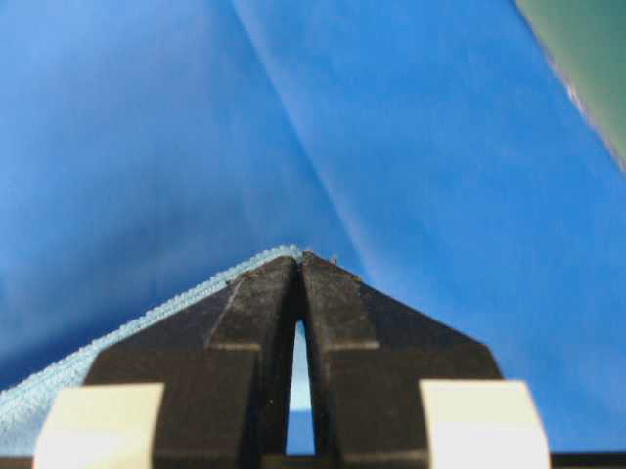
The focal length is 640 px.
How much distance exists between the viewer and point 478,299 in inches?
13.57

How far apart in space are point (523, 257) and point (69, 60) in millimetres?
289

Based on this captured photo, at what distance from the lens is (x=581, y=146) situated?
378mm

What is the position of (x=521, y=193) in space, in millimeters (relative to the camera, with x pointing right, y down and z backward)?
(123, -29, -367)

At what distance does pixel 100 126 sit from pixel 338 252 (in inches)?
6.12

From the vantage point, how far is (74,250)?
340 mm

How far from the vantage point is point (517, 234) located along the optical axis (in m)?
0.358

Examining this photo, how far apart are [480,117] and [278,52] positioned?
0.425 ft

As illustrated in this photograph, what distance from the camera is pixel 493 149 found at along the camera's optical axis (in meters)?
0.375

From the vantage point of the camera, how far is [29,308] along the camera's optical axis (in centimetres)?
32.6

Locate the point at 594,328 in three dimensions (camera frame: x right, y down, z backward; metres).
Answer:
(0.154, 0.046, -0.342)

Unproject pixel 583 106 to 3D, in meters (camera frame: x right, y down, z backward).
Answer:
(0.167, -0.084, -0.387)

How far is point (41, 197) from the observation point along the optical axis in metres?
0.349

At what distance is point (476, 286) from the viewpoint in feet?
1.138

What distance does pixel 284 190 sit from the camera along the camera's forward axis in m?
0.361

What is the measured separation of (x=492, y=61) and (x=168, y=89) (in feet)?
0.654

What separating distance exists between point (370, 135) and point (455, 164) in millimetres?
53

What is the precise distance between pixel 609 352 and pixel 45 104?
1.127 ft
